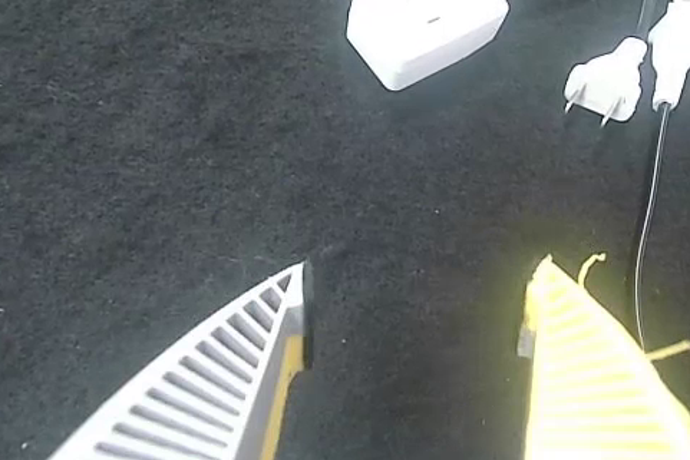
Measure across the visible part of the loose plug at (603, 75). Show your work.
True size ~ 2.4 cm
Edge pixels: (575, 66), (641, 88)
Size in pixels = sqrt((641 - 575)**2 + (88 - 66)**2) = 70 px
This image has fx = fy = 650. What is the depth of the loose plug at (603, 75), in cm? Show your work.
Depth = focal length * true size / size in pixels = 650 * 2.4 / 70 = 22.3 cm
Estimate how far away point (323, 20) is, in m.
0.23
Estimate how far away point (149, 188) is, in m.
0.19
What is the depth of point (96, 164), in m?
0.19
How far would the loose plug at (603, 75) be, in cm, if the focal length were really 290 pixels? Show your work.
Depth = focal length * true size / size in pixels = 290 * 2.4 / 70 = 9.9 cm
